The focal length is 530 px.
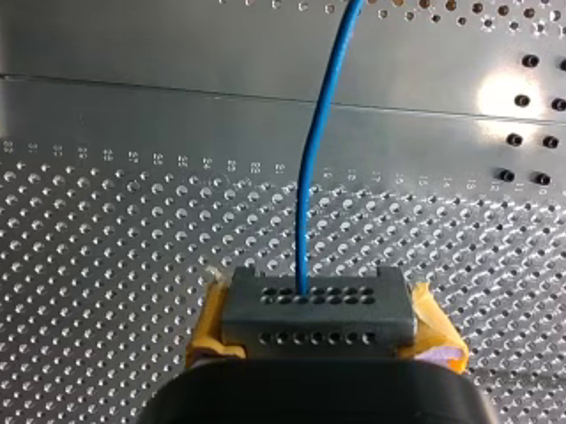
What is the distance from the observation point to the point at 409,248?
45.4 cm

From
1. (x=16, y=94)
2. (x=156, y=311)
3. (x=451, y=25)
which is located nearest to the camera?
(x=451, y=25)

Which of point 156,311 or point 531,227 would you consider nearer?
point 531,227

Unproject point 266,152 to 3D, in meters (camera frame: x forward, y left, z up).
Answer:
(0.437, 0.014, 0.048)

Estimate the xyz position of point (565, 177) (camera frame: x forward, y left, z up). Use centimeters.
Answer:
(43.2, -23.3, 2.9)

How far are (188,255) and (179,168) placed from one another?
7.6 centimetres

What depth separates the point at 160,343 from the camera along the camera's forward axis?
0.489m

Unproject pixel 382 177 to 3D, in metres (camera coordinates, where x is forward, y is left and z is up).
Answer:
(0.439, -0.083, 0.029)

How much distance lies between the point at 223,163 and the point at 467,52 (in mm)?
211

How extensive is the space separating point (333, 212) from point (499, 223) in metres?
0.142

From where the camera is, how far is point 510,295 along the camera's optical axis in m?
0.465

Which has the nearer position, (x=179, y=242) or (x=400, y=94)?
(x=400, y=94)

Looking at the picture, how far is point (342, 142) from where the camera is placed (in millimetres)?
432

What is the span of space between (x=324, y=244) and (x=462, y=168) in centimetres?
13.1

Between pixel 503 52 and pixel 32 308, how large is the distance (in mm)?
450

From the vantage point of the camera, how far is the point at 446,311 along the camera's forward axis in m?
0.470

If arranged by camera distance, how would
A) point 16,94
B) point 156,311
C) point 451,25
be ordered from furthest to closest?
point 156,311 > point 16,94 > point 451,25

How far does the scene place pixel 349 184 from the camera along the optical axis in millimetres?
441

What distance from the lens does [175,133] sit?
43.5 centimetres

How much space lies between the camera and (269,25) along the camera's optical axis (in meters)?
0.410

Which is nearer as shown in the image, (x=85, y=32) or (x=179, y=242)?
(x=85, y=32)

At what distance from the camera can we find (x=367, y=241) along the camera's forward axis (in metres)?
0.454

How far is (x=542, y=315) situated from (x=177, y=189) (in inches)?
13.37
